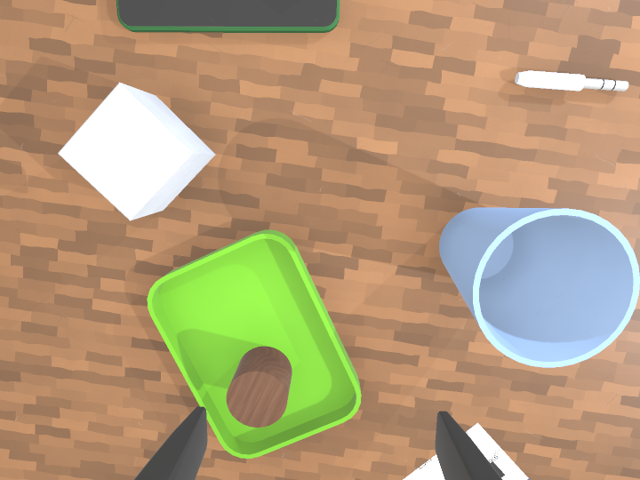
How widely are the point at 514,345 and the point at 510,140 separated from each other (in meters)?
0.15

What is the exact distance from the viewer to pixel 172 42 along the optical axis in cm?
29.5

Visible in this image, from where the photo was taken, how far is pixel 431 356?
332 mm

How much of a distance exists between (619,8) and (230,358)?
1.169ft

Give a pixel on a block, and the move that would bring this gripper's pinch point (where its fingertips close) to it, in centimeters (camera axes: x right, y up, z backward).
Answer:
(136,152), offset (-10.6, 11.3, -10.6)

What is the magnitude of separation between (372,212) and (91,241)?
0.668 ft

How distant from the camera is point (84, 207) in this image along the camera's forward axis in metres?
0.32

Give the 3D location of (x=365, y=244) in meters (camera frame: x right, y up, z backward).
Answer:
(0.033, -0.004, -0.318)

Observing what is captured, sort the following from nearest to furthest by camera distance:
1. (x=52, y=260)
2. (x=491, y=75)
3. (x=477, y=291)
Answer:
(x=477, y=291)
(x=491, y=75)
(x=52, y=260)

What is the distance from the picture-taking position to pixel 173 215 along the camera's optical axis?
1.038 ft

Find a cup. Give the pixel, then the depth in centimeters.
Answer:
[542, 280], 27.3 centimeters

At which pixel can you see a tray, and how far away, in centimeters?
(246, 317), 32.6 centimeters

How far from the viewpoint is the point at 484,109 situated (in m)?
0.30

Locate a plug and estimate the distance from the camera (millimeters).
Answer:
(566,82), 286 millimeters

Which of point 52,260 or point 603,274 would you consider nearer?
point 603,274

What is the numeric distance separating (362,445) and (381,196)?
195 mm

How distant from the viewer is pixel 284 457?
0.35 meters

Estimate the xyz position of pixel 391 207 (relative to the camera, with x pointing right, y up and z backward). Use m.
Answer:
(0.050, 0.023, -0.313)

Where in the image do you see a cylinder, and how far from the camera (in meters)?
[260,388], 0.293 meters

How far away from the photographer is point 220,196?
1.028ft

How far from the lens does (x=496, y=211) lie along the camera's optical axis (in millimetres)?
252

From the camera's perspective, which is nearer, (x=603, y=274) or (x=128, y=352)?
(x=603, y=274)
